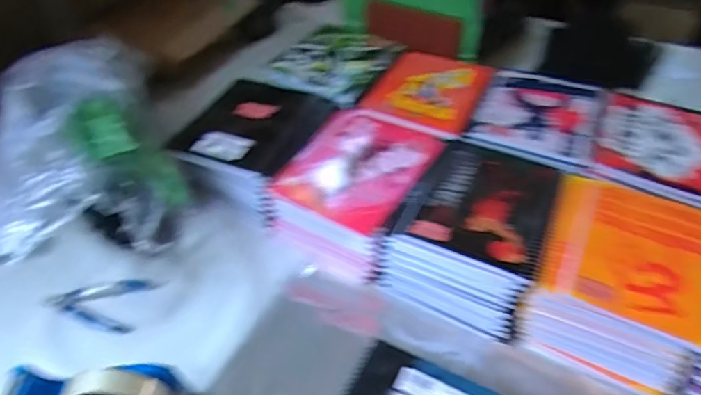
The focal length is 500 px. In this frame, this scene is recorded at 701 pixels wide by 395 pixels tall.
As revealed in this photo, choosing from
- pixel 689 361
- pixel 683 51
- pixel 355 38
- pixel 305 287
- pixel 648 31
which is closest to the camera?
pixel 689 361

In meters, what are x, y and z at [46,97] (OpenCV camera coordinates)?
(-0.401, -0.132, 0.655)

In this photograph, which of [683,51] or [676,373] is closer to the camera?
[676,373]

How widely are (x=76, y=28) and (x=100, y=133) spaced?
643mm

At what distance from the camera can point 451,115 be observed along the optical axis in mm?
719

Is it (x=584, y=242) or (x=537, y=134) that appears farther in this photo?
(x=537, y=134)

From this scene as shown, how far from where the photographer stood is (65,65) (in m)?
0.691

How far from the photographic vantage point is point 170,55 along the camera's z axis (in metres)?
0.933

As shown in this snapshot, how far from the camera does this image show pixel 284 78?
798 mm

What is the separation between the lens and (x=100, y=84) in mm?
713

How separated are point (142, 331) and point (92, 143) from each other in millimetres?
232

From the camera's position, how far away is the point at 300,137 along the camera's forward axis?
73.2 centimetres

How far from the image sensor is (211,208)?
69.9 cm

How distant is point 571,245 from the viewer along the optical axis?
54.2 cm

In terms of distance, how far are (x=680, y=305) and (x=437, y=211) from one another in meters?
0.254

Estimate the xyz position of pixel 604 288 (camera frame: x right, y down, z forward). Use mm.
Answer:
(252, 91, 491)

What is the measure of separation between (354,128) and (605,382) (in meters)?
0.420

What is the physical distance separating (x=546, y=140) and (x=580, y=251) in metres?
0.194

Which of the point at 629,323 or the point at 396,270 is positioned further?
the point at 396,270

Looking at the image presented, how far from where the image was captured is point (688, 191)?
0.608 metres

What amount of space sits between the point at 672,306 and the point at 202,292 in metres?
0.522

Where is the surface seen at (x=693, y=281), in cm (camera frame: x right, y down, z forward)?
(34.5, 8.5, 49.8)

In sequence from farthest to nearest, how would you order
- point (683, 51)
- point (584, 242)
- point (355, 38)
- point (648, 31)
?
point (648, 31)
point (683, 51)
point (355, 38)
point (584, 242)
